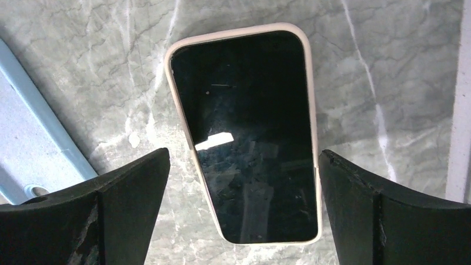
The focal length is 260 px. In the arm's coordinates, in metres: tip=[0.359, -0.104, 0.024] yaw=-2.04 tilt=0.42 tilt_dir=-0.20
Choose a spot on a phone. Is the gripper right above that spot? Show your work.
Phone: at (239, 76)
Going straight down, the gripper lands at: (245, 149)
Error right in the image ~ -0.003 m
Error up in the image ~ 0.046 m
Image right, in the arm's axes = (cos(yaw), sin(yaw)) = (cos(-2.04), sin(-2.04)) = (-0.452, -0.892)
Image up, in the arm's axes = (-sin(yaw), cos(yaw)) = (0.892, -0.452)
Move = error right * image right + error up * image up = -0.003 * (-0.452, -0.892) + 0.046 * (0.892, -0.452) = (0.042, -0.018) m
New position = tip + move = (0.359, -0.104) + (0.042, -0.018) = (0.401, -0.122) m
Length of the move = sqrt(0.042**2 + (-0.018)**2) = 0.046 m
Lined up (within 0.02 m)? 0.046 >= 0.02, so no
